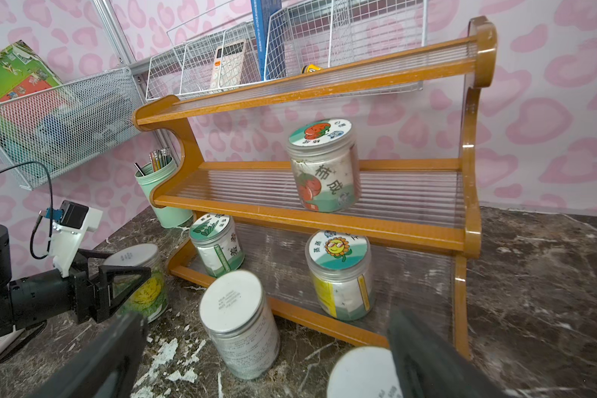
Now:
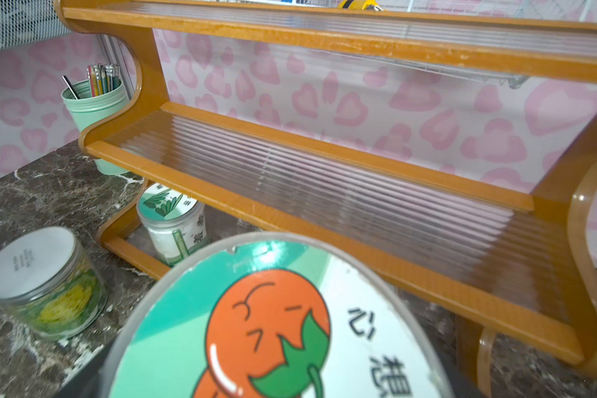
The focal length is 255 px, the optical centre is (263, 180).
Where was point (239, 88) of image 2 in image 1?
[255, 142]
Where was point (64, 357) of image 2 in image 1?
[151, 348]
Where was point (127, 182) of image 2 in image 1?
[183, 230]
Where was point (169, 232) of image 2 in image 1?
[212, 247]
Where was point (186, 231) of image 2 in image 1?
[224, 246]
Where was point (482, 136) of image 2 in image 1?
[448, 128]
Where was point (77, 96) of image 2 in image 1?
[144, 174]
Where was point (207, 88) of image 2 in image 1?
[233, 148]
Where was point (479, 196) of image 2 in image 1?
[420, 168]
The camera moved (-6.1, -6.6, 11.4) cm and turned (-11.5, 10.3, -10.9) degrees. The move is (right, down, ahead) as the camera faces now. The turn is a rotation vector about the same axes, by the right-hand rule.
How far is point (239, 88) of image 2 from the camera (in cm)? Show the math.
Match in image 1: (255, 142)
Lens distortion: small
Corrected for the turn = (255, 142) rotated by (11.5, -10.3, 10.9) degrees = (220, 81)
Shift in x = 220 − 239 = -19 px
Pixels from centre = 220 − 263 = -43 px
Depth = (focal length × move right − pixels from centre × move ahead) / shift = (255 × (-6.1) − (-43) × 11.4) / (-19) = (-1555.5 − (-490.2)) / (-19) = -1065.3 / (-19) = 56.1 cm
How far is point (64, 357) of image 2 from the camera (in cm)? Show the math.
Match in image 1: (151, 348)
Lens distortion: small, but non-square pixels can throw off triangulation
Estimated depth ≈ 29.7 cm
